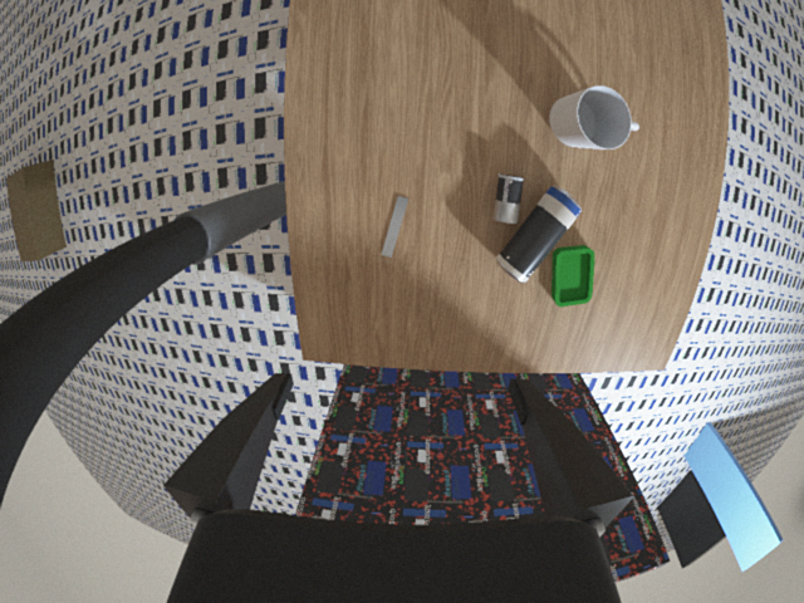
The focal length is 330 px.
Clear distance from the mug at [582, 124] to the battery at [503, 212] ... 79 mm
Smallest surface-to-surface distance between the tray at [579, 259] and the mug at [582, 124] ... 145 mm
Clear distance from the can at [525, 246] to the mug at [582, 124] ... 61 mm
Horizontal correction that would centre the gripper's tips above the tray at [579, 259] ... 250 mm
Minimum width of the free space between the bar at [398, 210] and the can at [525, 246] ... 138 mm
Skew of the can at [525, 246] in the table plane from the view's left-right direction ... 57°
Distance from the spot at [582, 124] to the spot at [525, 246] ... 197 mm
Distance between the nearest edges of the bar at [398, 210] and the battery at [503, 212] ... 115 mm
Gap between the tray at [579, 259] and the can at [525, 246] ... 22 mm
